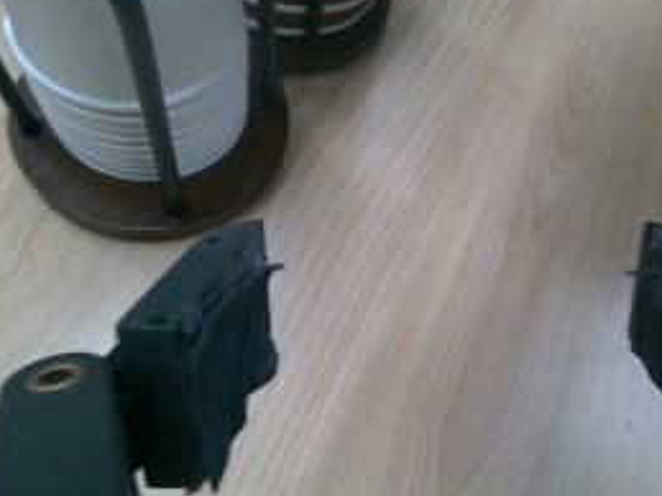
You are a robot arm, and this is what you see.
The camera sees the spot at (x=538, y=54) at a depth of 30 centimeters.
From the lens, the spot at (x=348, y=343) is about 22 centimeters away.
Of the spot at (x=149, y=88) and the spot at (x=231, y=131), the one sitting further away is the spot at (x=231, y=131).
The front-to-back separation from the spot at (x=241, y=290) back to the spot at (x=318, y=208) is 15 centimeters.
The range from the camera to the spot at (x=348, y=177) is 25 centimeters.
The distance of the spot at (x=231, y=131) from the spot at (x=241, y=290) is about 15 centimeters.
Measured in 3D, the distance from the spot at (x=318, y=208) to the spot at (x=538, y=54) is 16 centimeters.
